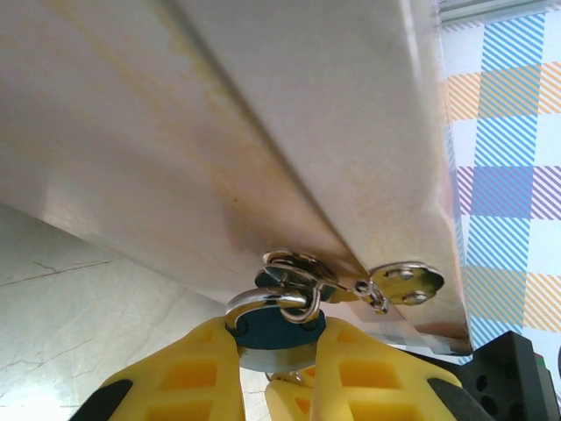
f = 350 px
Query: Measure the surface at (340, 266) to the pink tin at (263, 132), straight line. (in inches) Digits only.
Result: 1.6
Query: Give me the range from the camera to the pink tin at (263, 132). (in inches) Digits only.
Result: 1.8
Query: Which one is less deep in the scene, the surface at (560, 310) or the surface at (94, 373)?
Result: surface at (94, 373)
Query: How far does the surface at (340, 266) lie from the point of view of this shot in inches? Digits only.
Result: 2.9
Query: distance from camera to the surface at (45, 273) in inches? Digits only.
Result: 4.3
Query: What is the depth value of the surface at (141, 291) in inches? Digits only.
Result: 5.5
Query: Give the 3D distance separating the surface at (264, 279) and the surface at (560, 310). (in inches) Digits only.
Result: 25.7
